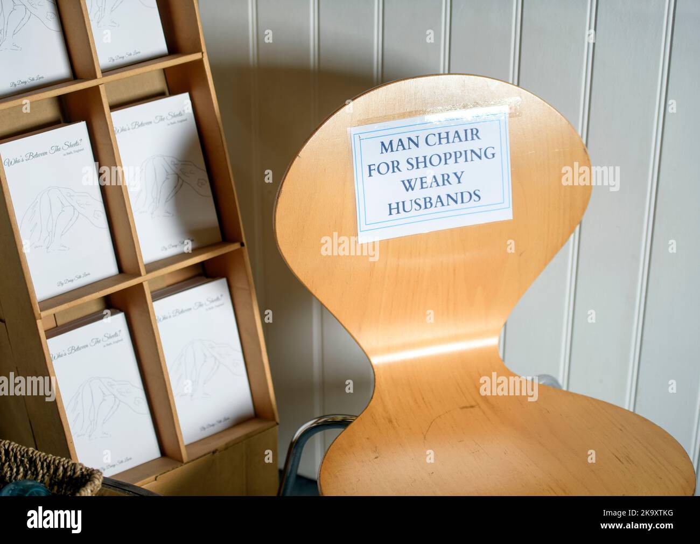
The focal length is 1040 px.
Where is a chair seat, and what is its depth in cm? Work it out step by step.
Location: (496, 439)
Edge pixels: (347, 429), (686, 453)
Apparent size = √((686 - 347)² + (453 - 429)²) = 340 px
True size ≈ 40.4 cm
Distance = focal length · true size / apparent size = 1040 · 40.4 / 340 = 123.6 cm
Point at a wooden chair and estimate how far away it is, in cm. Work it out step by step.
Location: (463, 322)
Edge pixels: (362, 95), (537, 494)
Apparent size = √((537 - 362)² + (494 - 95)²) = 436 px
True size ≈ 54.6 cm
Distance = focal length · true size / apparent size = 1040 · 54.6 / 436 = 130.2 cm
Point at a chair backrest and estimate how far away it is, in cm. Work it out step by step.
Location: (440, 256)
Edge pixels: (305, 284), (585, 150)
Apparent size = √((585 - 305)² + (284 - 150)²) = 310 px
True size ≈ 40.1 cm
Distance = focal length · true size / apparent size = 1040 · 40.1 / 310 = 134.5 cm
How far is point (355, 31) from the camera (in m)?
1.541
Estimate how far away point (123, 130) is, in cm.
144.4
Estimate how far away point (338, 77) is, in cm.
157.4
